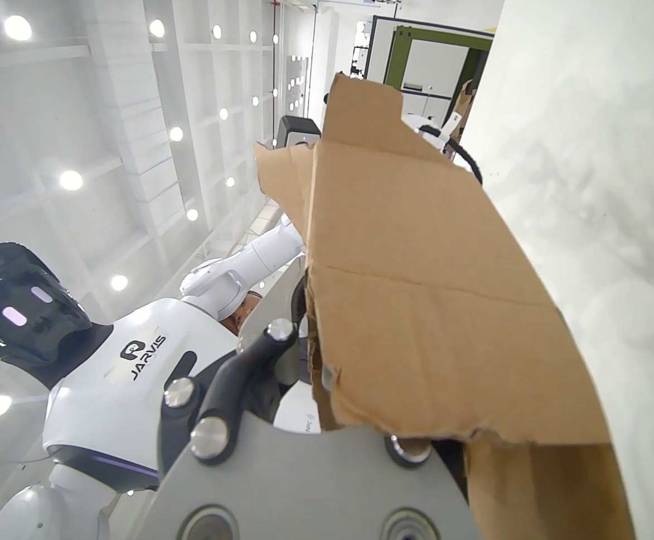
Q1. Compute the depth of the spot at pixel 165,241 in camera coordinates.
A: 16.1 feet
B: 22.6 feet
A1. A: 16.1 feet

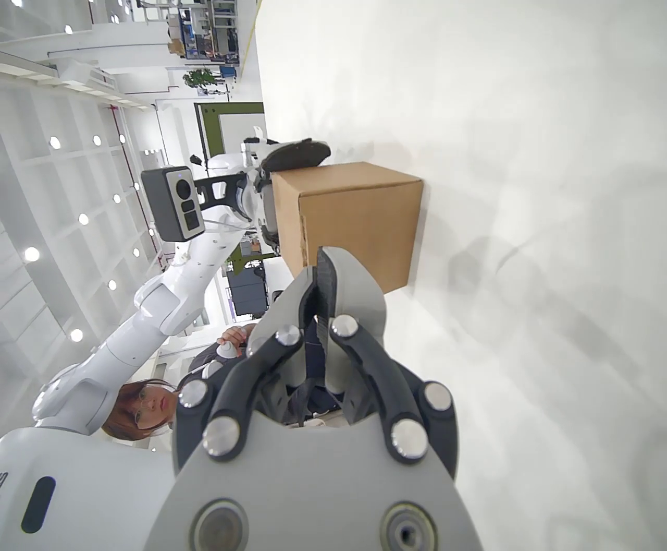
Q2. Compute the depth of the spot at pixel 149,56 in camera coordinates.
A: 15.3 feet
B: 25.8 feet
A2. A: 15.3 feet

